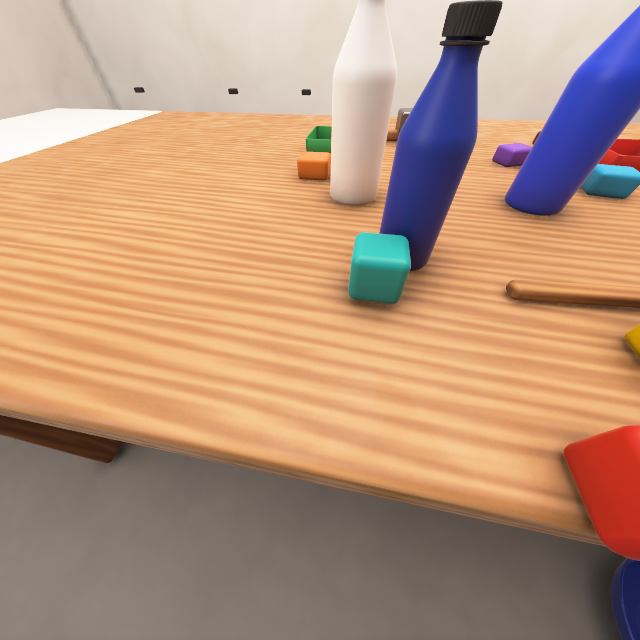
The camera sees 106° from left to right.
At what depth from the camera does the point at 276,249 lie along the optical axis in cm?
29.2

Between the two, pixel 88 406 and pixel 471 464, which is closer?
pixel 471 464

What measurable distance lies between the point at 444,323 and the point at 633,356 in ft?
0.47

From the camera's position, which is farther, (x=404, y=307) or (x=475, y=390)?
(x=404, y=307)

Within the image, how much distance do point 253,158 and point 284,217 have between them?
0.944 feet

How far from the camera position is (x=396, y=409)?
164 mm

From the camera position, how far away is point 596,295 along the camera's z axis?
21.7cm

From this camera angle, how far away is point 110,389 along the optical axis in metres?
0.18

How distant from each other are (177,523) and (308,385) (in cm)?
82.8

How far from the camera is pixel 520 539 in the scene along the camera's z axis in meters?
0.65

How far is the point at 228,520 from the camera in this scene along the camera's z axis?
26.72 inches

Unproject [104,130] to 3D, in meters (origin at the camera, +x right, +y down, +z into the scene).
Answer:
(-0.638, -0.561, 0.704)

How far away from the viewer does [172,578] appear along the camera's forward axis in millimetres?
606

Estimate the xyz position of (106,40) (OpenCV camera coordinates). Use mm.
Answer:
(-1269, -1661, 1413)

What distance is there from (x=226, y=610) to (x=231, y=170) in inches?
39.44

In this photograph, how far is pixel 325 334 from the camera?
8.15 inches

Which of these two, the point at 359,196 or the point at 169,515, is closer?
the point at 359,196

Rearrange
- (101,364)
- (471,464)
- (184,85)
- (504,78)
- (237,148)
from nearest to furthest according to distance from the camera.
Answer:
1. (471,464)
2. (101,364)
3. (237,148)
4. (504,78)
5. (184,85)

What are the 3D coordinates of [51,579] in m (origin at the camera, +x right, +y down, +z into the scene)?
(-0.685, 0.662, 0.607)

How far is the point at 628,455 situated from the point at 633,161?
1.965 ft

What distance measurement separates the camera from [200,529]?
667mm

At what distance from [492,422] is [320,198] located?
368 mm

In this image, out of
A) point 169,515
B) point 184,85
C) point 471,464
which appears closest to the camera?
point 471,464
